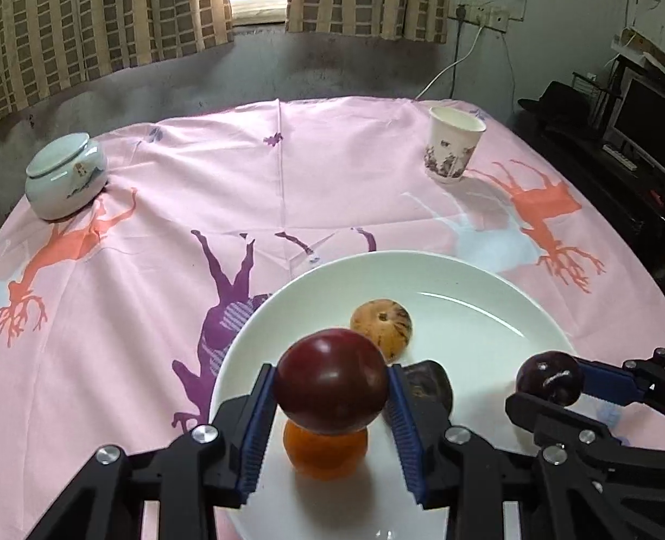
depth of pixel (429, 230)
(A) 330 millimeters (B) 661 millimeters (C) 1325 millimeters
A
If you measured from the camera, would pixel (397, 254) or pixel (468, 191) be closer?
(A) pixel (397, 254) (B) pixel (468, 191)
A
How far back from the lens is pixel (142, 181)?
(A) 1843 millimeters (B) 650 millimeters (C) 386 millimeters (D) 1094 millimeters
C
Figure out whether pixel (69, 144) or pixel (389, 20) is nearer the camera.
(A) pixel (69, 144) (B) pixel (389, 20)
A
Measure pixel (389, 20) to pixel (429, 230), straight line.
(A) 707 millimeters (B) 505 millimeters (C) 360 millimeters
A
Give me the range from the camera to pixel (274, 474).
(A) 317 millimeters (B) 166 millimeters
B
